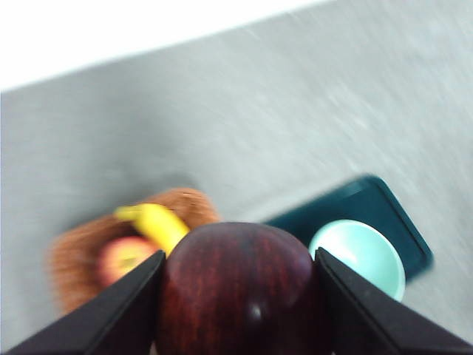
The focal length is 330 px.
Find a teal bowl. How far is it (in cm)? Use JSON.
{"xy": [353, 242], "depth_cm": 48.0}
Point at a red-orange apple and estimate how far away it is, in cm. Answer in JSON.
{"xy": [122, 254], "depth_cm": 37.9}
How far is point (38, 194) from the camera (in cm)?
47.8
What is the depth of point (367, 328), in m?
0.079
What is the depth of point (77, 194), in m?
0.484
